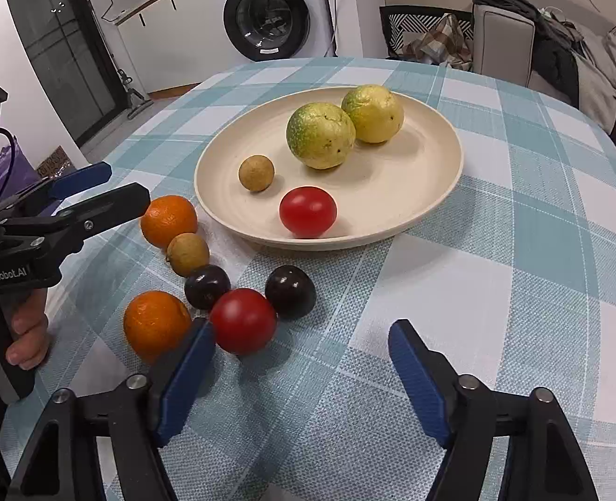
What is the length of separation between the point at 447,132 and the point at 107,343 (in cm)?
30.1

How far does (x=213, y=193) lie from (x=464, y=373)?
20.2 centimetres

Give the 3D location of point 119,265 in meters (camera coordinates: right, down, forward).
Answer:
(-0.158, 0.012, 0.202)

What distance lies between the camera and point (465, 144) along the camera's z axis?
0.729 ft

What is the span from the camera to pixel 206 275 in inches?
5.94

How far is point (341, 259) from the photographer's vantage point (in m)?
0.171

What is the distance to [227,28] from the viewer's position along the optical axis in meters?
1.192

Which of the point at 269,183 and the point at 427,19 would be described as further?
the point at 427,19

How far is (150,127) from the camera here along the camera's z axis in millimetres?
384

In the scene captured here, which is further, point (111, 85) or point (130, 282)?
point (111, 85)

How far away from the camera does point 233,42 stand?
126.4 cm

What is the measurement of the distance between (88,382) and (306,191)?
0.201 m

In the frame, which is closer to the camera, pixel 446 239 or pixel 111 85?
pixel 446 239

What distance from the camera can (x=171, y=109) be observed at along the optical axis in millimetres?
414

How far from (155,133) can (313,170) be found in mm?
294

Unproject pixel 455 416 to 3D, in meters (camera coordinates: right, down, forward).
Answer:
(0.041, 0.045, 0.061)

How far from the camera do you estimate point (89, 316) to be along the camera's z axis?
0.175 m

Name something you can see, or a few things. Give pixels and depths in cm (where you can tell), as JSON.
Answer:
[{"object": "small brown longan", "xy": [256, 172], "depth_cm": 19.8}, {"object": "cream plate", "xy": [404, 210]}, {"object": "red tomato", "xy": [307, 212], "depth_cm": 16.0}]
